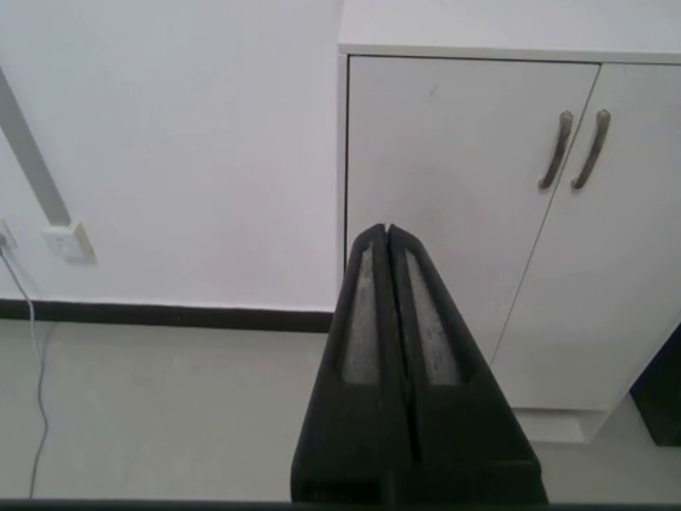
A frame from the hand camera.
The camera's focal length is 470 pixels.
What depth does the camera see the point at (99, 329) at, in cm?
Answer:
Roughly 103.3cm.
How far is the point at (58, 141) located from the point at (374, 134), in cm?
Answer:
Close to 57.6cm.
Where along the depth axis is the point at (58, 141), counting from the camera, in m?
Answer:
It's roughly 0.757m from the lens.
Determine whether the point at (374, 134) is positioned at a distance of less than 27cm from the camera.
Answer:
No
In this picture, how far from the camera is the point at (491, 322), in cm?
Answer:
Its depth is about 64.1cm.
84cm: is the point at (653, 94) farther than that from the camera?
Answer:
No
